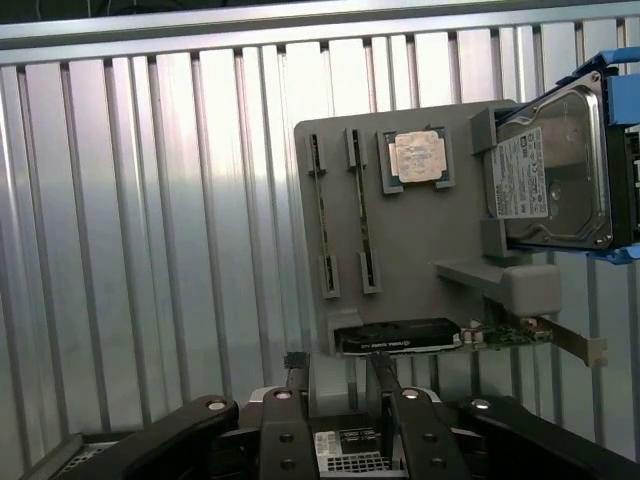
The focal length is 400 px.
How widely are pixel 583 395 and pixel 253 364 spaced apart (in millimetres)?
323

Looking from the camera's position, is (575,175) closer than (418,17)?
Yes

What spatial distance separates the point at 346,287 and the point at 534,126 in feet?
0.64

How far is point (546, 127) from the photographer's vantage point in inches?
10.16

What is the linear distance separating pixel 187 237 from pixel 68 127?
15.2 centimetres

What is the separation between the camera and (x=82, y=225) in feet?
1.20

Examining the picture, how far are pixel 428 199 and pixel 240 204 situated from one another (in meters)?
0.17

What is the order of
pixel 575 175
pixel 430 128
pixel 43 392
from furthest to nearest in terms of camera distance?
pixel 43 392, pixel 430 128, pixel 575 175

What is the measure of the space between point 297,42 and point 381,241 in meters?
0.20

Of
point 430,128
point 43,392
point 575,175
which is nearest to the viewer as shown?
point 575,175

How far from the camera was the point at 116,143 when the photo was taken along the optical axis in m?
0.36

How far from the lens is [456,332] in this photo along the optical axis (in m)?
0.30

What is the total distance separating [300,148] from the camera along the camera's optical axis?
356 mm

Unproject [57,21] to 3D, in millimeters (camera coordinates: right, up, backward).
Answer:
(-241, 206, -360)

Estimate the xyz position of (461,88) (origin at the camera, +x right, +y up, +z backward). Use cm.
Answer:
(13.3, 14.6, -36.5)

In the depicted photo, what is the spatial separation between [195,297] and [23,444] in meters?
0.22

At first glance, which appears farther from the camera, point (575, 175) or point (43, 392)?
point (43, 392)

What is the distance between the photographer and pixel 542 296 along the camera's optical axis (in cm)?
22.8

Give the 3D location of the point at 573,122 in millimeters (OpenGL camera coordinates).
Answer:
(152, 73, -232)

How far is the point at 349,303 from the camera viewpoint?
0.36 meters

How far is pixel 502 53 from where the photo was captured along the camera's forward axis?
365 mm

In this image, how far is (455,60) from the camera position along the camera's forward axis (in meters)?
0.37
